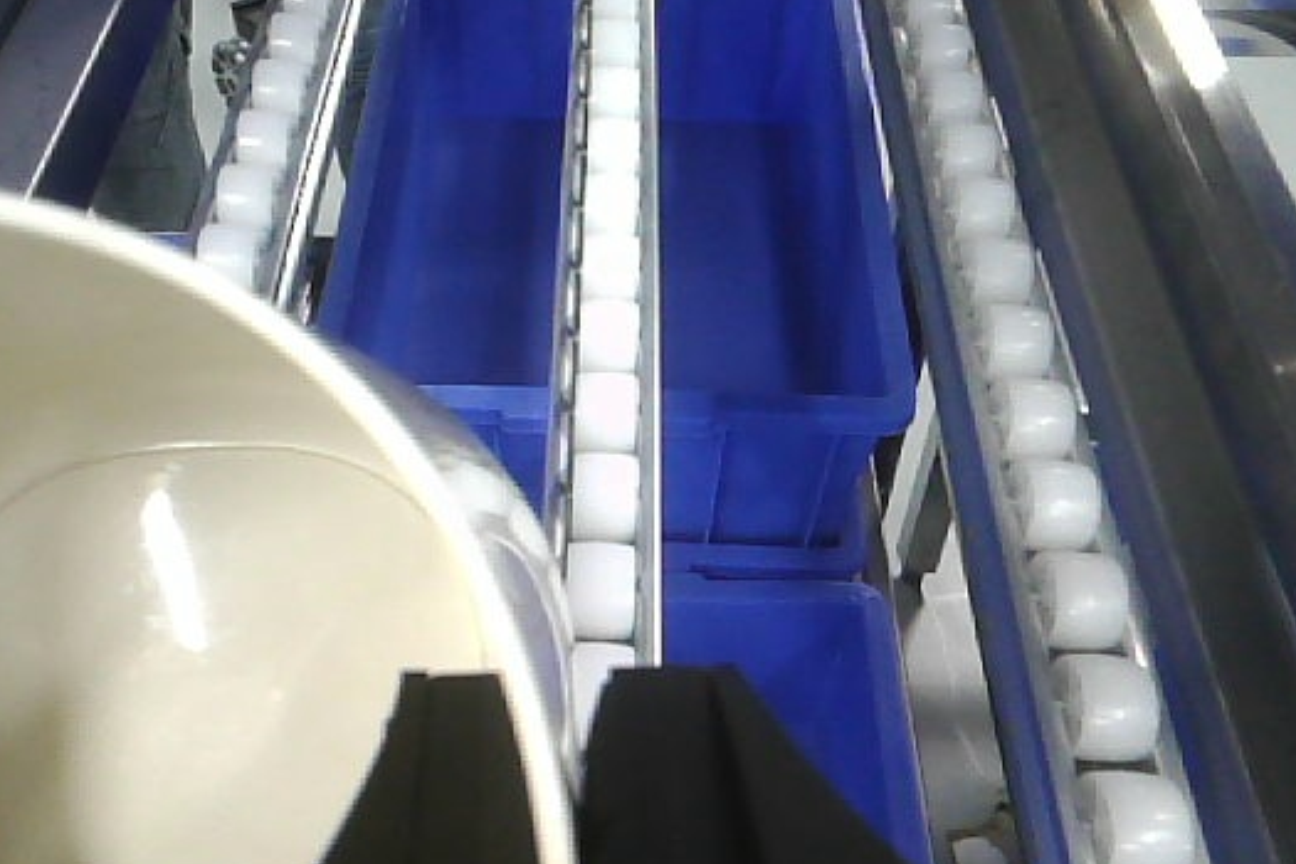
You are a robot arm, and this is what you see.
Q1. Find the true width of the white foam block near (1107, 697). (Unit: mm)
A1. about 26 millimeters

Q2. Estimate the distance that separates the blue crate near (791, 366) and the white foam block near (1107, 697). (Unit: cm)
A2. about 54.0 centimeters

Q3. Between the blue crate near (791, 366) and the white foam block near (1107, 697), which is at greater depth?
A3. the blue crate

